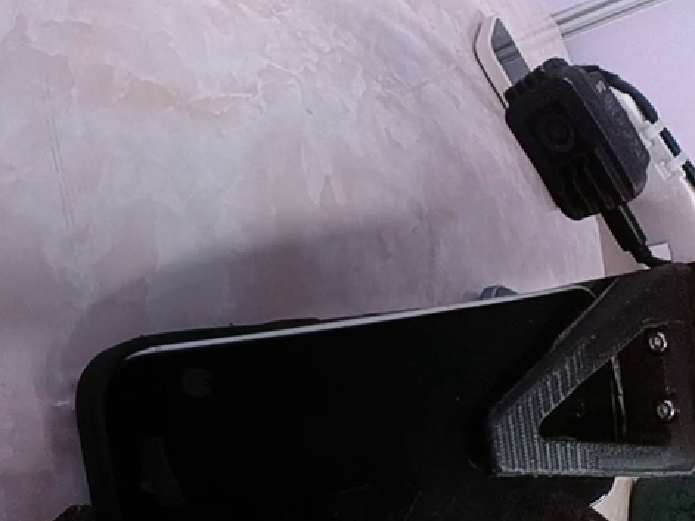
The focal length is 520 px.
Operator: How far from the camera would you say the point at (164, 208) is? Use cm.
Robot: 12.7
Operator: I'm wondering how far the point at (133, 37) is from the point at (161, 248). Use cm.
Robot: 6.2
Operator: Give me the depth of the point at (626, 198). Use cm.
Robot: 15.5
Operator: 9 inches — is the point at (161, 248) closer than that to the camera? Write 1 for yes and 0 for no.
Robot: 1
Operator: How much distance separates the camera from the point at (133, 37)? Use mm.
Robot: 129
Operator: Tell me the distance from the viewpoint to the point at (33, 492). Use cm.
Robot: 8.5
